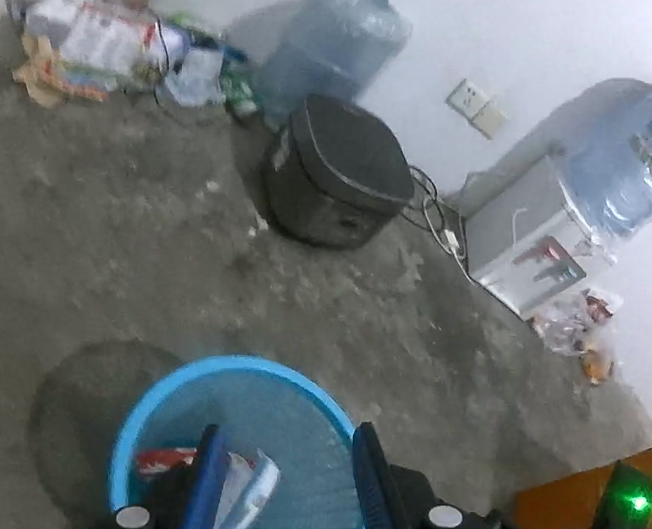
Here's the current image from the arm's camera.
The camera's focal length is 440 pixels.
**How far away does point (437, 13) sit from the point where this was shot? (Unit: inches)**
37.3 inches.

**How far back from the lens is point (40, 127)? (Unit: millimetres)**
657 millimetres.

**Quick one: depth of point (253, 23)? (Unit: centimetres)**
107.2 centimetres.

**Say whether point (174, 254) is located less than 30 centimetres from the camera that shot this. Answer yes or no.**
No.

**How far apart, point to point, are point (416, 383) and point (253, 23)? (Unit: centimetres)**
101.0 centimetres.

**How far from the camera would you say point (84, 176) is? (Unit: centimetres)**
65.7 centimetres.

